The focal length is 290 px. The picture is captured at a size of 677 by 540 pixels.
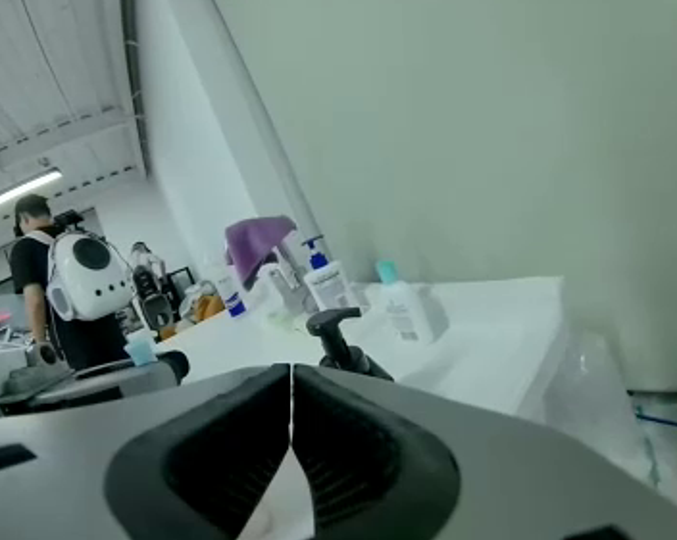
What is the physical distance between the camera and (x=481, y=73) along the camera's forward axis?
39.7 cm

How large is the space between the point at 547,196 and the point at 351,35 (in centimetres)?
51.5

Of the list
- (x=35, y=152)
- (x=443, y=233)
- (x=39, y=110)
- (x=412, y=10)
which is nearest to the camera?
(x=412, y=10)

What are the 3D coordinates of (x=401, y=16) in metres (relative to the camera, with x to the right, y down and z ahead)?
(0.135, -0.466, 0.423)

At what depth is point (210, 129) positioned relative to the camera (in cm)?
91.7

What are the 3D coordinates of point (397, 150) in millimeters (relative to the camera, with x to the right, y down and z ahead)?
(136, -260, 610)

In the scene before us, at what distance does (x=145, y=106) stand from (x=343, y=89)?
104.13 inches

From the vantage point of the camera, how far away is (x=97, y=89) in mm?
1839

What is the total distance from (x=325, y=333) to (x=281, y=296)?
1.291 ft

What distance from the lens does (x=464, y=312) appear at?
39.6 centimetres

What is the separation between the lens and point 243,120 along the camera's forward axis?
87.5 centimetres

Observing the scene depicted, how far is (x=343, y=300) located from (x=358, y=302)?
0.032m

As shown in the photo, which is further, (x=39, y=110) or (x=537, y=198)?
(x=39, y=110)

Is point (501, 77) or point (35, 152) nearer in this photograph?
point (501, 77)

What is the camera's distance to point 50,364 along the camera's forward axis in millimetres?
172

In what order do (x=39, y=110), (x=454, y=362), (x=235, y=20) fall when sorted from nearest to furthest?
(x=454, y=362), (x=235, y=20), (x=39, y=110)

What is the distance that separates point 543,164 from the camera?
40.8cm

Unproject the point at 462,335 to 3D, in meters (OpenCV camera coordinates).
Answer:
(0.164, 0.088, 0.381)

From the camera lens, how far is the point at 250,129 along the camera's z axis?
2.915 ft

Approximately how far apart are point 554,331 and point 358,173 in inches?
23.01

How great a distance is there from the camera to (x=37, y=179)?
2.017 metres

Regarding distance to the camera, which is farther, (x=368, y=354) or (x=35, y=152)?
(x=35, y=152)

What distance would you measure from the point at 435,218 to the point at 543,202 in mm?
230
